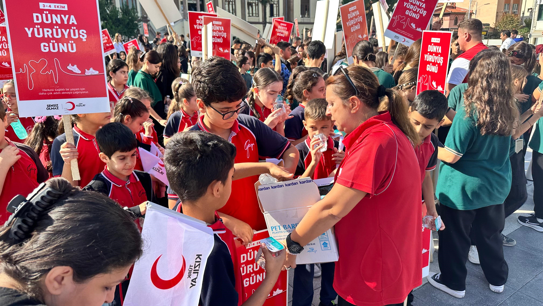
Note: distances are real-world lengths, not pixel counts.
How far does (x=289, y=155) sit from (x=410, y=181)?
80 centimetres

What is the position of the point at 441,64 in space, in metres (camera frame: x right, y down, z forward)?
(1.79, -0.92, 3.84)

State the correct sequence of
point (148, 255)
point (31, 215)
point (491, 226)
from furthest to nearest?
point (491, 226)
point (148, 255)
point (31, 215)

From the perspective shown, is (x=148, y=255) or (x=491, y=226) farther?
(x=491, y=226)

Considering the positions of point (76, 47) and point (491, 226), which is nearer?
point (76, 47)

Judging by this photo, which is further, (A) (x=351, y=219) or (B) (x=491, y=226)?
(B) (x=491, y=226)

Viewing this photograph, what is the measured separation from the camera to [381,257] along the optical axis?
6.15 feet

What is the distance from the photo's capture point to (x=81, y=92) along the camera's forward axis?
242cm

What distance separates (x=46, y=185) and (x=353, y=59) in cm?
539

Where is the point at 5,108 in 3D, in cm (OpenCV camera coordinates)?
(-293, -49, 403)

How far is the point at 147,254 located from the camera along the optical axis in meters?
1.31

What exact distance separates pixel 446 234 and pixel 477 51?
2.98m

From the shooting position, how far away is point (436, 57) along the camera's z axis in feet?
12.8

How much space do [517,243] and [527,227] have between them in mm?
513

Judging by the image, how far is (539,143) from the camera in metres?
4.50

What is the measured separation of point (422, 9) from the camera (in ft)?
17.8

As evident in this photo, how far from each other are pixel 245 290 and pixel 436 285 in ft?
6.51

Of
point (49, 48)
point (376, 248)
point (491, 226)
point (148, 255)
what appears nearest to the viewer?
point (148, 255)

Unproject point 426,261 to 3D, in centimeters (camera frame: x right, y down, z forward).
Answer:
(127, 89, 300)

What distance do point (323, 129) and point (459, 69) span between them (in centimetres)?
296

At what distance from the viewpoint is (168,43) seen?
20.0ft

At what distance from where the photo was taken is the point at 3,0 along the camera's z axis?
209 centimetres

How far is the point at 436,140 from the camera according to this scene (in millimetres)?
3225
